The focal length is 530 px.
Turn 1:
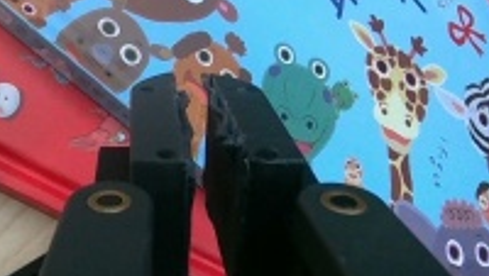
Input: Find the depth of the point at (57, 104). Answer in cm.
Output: Looks like 13.9 centimeters.
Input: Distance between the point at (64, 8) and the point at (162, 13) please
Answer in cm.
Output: Straight line: 3.1 centimeters.
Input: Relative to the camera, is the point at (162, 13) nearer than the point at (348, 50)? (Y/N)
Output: Y.
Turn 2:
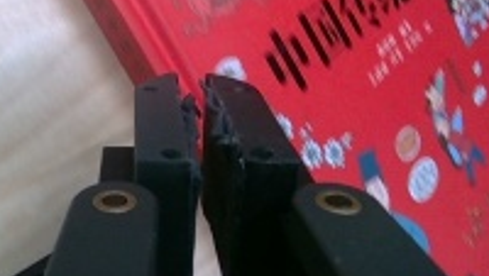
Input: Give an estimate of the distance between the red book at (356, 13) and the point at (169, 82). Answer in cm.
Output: About 9.4 centimeters, straight-line.
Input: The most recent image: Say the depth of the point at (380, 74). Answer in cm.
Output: Around 17.4 centimeters.
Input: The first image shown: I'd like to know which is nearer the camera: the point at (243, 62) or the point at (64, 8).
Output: The point at (64, 8), I think.
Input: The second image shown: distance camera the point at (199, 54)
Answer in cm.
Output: 12.1 centimeters from the camera.
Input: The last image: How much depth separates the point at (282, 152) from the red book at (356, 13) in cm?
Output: 9.2 centimeters more distance.
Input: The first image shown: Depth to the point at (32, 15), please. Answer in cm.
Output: About 13.2 centimeters from the camera.
